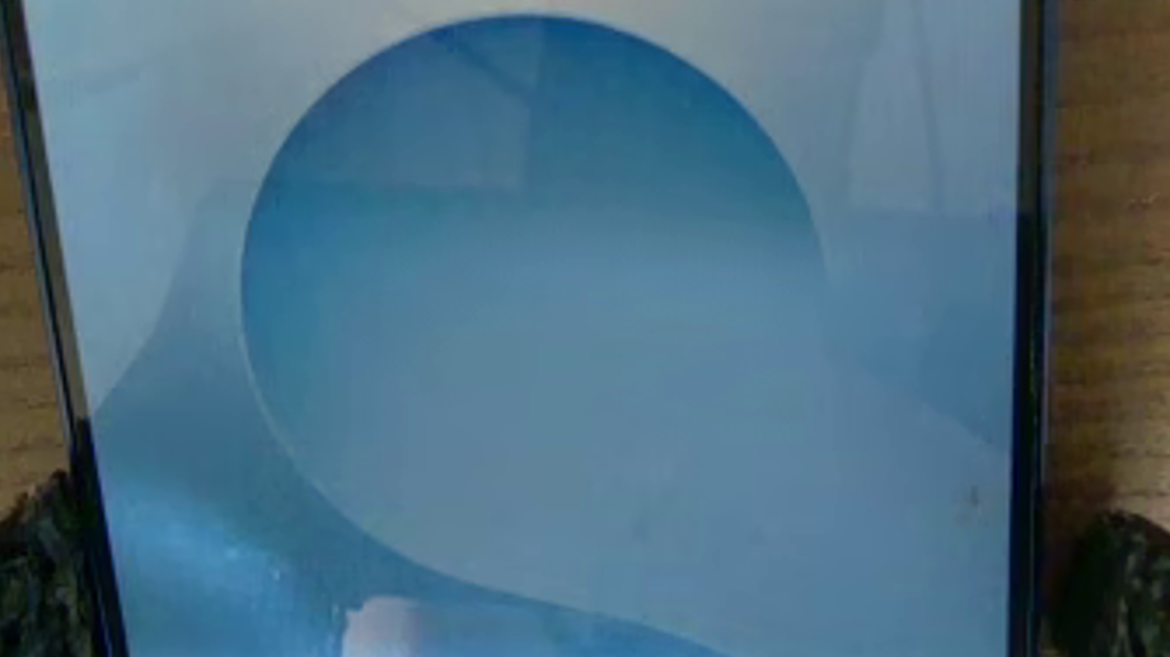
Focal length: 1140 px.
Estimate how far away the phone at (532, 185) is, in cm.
8.3
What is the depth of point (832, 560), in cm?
8.7
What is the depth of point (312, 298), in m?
0.084
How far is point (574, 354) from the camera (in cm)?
8.4
